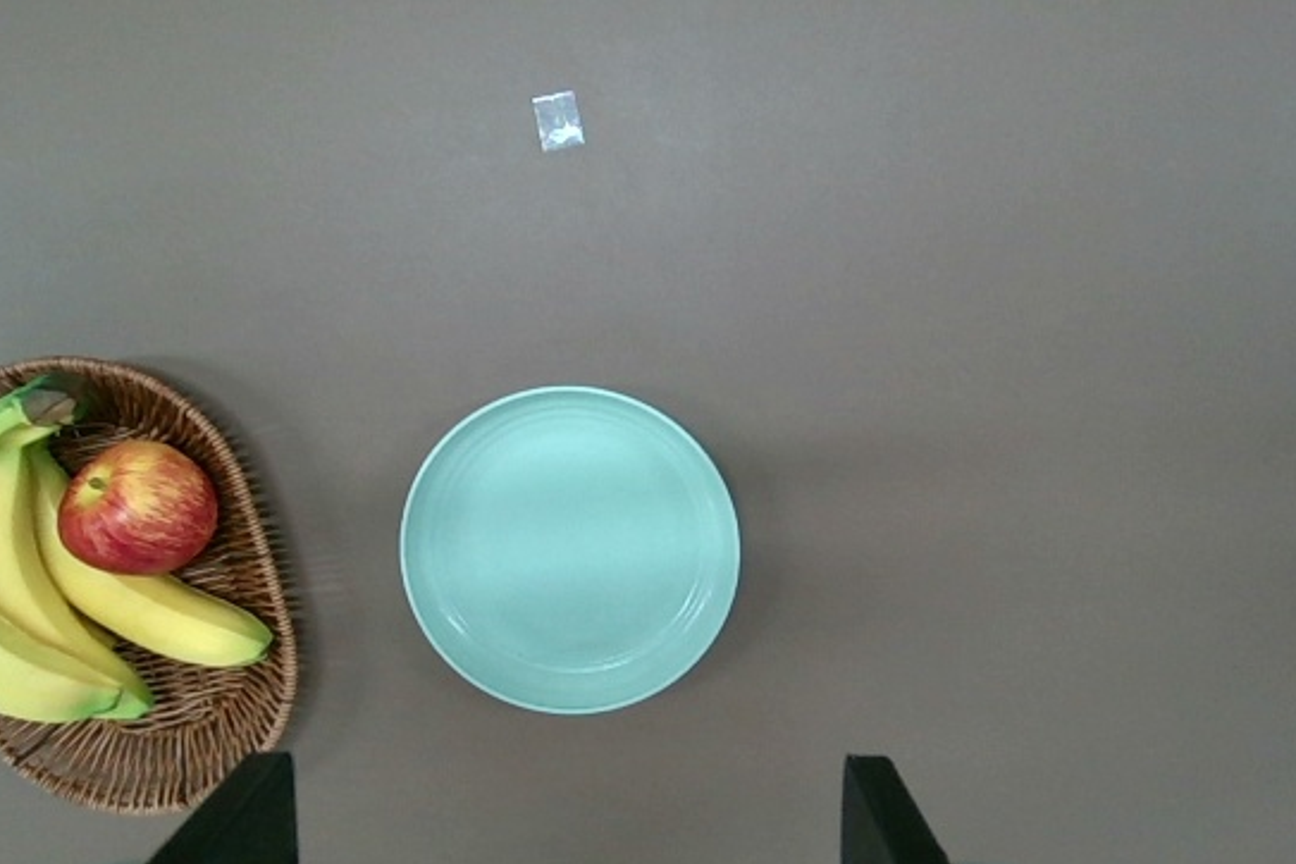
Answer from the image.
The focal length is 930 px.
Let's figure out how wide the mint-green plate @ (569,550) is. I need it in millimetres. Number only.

200

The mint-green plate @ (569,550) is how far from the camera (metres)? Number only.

0.559

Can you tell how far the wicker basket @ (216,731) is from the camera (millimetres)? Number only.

571

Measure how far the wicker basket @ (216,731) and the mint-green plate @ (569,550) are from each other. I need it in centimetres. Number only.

24.9

